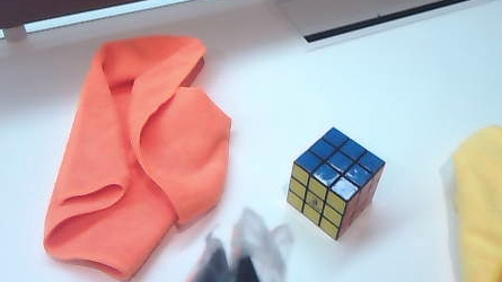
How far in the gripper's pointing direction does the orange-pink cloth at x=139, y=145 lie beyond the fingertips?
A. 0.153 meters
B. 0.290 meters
B
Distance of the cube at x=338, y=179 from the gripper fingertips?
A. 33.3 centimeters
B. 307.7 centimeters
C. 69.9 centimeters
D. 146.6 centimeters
A
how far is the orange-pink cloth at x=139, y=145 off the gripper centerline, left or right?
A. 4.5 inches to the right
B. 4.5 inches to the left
B
